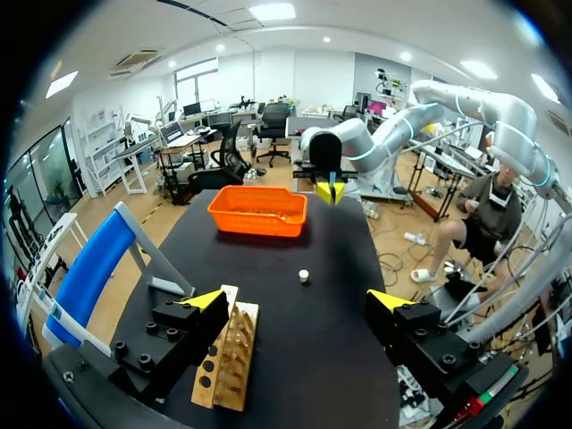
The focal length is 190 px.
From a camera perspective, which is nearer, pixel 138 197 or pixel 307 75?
pixel 138 197

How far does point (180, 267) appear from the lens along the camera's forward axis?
46.2 cm

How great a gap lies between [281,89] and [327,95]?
120.3cm

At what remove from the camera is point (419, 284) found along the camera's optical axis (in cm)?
126.4

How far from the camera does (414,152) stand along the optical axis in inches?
166.97

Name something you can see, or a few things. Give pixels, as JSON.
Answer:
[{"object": "rack", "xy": [229, 357]}]

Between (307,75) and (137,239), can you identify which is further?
(307,75)

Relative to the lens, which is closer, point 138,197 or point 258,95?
point 138,197

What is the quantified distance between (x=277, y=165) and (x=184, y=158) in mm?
1515

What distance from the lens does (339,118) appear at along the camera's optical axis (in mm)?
4047

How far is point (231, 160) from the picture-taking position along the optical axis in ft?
4.802

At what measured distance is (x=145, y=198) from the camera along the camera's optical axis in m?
2.190

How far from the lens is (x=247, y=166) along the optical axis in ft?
5.612

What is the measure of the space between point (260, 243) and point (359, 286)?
11.90 inches

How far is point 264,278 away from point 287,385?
0.267 meters

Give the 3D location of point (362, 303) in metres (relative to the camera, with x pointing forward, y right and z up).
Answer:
(0.404, 0.158, -0.188)

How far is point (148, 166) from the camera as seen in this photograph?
127.99 inches

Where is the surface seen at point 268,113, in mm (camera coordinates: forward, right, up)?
(2782, -459, 1867)
